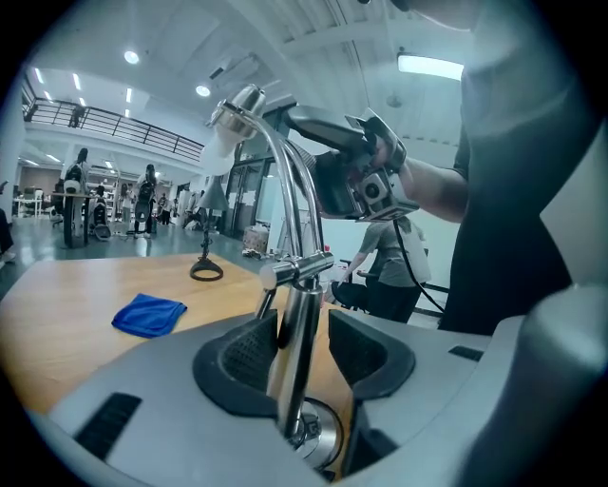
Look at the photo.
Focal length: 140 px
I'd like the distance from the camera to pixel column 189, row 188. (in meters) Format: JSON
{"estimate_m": 4.31}
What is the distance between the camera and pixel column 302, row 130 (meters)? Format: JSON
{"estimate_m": 0.11}
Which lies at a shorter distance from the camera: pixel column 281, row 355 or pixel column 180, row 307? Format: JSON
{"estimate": "pixel column 281, row 355"}
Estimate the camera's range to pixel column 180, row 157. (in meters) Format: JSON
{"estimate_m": 3.61}
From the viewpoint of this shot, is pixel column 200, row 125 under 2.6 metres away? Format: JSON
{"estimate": false}
